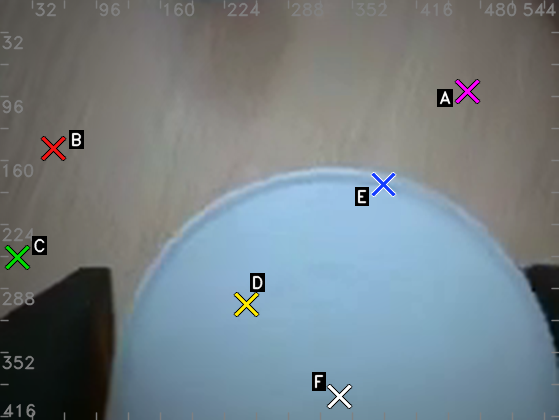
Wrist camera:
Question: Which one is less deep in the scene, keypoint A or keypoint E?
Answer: keypoint E

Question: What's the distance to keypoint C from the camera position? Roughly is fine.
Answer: approx. 6 inches

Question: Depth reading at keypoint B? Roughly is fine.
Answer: approx. 6 inches

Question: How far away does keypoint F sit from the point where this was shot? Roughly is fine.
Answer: approx. 3 inches

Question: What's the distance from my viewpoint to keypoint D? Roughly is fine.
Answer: approx. 3 inches

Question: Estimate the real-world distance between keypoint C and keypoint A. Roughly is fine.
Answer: approx. 3 inches

